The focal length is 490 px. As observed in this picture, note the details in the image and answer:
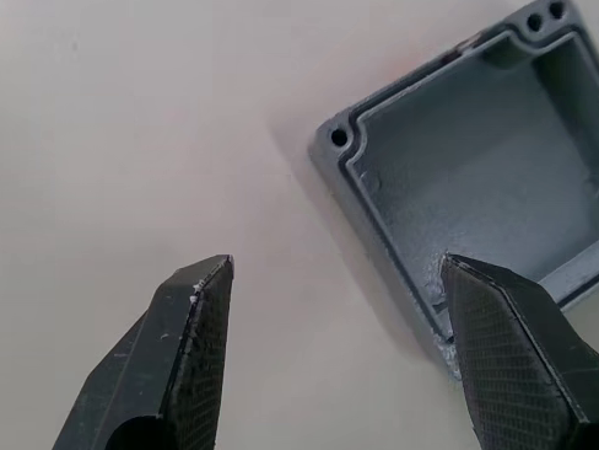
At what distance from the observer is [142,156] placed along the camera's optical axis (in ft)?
0.400

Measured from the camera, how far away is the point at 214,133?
4.89 inches

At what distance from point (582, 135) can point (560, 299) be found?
0.048 m

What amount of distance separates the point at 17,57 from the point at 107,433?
4.12 inches

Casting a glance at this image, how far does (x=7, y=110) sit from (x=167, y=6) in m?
0.048

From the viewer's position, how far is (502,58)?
5.06 inches

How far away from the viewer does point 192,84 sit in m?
0.124

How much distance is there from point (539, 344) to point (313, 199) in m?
0.072

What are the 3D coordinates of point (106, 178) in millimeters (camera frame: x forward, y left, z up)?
(120, 49, 12)

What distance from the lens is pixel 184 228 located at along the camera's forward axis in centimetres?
12.2

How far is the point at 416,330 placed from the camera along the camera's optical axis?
4.88 inches

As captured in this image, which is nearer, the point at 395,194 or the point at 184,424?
the point at 184,424

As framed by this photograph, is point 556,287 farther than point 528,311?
Yes

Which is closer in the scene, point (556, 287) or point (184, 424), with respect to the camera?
point (184, 424)

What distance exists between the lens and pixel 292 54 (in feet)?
0.417

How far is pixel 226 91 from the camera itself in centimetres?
12.5

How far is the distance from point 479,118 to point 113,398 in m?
0.113

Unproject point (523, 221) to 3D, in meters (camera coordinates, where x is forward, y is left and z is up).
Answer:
(0.131, -0.061, 0.001)

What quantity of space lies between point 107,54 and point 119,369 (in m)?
0.090

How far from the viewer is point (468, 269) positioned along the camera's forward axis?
8.9 cm

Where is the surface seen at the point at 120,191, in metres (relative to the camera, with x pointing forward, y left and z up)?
(0.120, 0.045, 0.008)
